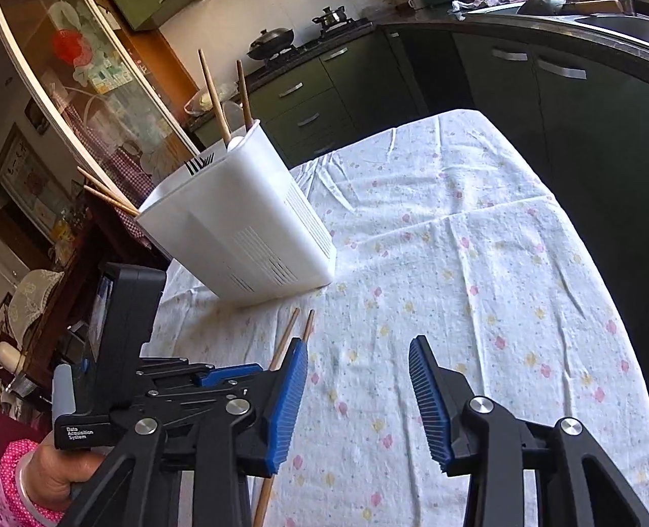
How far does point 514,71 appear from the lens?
1.766ft

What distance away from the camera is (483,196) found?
0.903 ft

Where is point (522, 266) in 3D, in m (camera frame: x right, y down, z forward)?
(0.153, 0.001, 0.208)

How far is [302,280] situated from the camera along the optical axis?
29.7cm

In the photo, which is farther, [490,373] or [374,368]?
[374,368]

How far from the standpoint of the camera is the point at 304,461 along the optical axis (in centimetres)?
19.6

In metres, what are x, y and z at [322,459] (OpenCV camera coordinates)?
(-0.004, 0.139, 0.191)

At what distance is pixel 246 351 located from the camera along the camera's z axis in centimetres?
29.9

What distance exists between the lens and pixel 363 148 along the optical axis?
0.463 m

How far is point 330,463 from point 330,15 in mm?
2139

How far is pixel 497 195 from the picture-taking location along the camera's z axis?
26.7 cm

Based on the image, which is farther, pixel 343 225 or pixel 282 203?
pixel 343 225

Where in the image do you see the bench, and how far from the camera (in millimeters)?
(484, 252), 234 millimeters

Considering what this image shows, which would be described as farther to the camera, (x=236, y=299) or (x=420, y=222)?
(x=236, y=299)

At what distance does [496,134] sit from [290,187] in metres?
0.275

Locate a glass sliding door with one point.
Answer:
(88, 84)

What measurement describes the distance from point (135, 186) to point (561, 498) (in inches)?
58.43

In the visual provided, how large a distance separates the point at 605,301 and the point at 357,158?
1.248ft

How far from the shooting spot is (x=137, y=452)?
5.6cm
